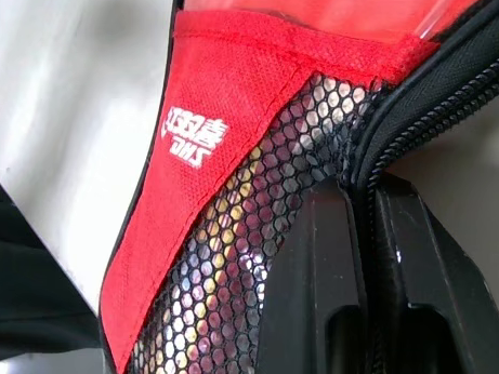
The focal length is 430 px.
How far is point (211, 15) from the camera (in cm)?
12.9
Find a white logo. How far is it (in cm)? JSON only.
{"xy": [197, 134], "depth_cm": 12.0}
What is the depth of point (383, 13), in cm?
10.0
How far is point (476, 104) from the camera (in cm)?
8.5
